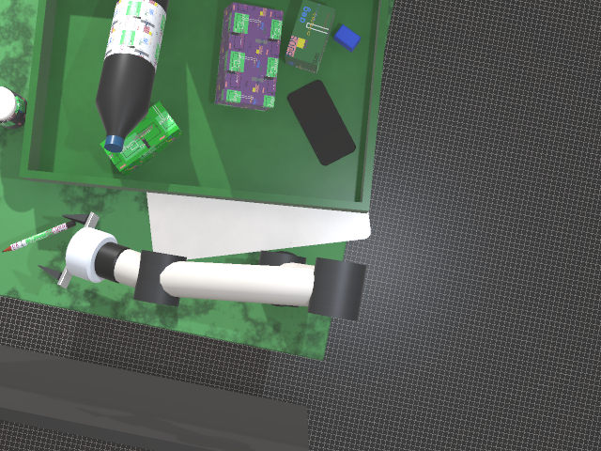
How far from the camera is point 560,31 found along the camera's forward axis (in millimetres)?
2641

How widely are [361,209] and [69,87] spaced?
0.56 meters

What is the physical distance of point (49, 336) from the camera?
8.545 feet

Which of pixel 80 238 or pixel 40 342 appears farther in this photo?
pixel 40 342

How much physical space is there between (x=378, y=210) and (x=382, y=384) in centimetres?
43.0

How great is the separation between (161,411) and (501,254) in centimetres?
99.4

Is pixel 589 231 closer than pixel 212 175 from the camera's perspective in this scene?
No

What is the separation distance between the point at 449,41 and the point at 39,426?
1440 millimetres

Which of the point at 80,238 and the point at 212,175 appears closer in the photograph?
the point at 80,238

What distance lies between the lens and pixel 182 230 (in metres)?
1.87

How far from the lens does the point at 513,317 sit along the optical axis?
2.61 meters

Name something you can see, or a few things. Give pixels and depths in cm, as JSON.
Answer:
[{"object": "block", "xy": [346, 38], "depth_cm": 184.7}, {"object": "box", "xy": [310, 36], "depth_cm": 180.4}]

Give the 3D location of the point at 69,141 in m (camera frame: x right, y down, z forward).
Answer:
(-0.412, -0.149, 1.872)

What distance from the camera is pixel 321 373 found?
2600mm

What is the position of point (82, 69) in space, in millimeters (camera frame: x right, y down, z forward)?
(-389, -277, 1878)

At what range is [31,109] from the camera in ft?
5.91

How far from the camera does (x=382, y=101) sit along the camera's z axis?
103.65 inches

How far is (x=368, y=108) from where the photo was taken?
1.88m
